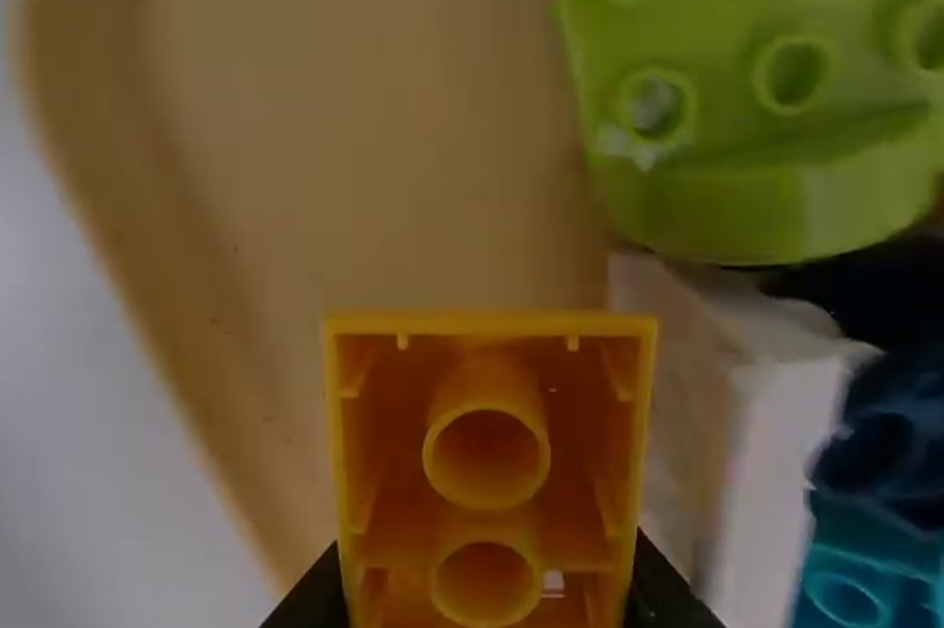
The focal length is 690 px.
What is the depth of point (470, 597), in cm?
7.9
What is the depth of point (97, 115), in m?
0.106
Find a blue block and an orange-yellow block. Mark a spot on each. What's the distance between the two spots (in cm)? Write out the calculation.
Blue block: pixel (897, 604), depth ≈ 11.2 cm
Orange-yellow block: pixel (489, 433), depth ≈ 8.0 cm
Difference in the image plane ≈ 7.6 cm
Depth difference = 11.2 − 8.0 = 3.2 cm
Distance = √(difference in the image plane² + depth difference²) = √(7.6² + 3.2²) = 8.2 cm
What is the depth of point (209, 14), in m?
0.100
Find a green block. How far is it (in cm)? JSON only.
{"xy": [791, 57], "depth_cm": 7.9}
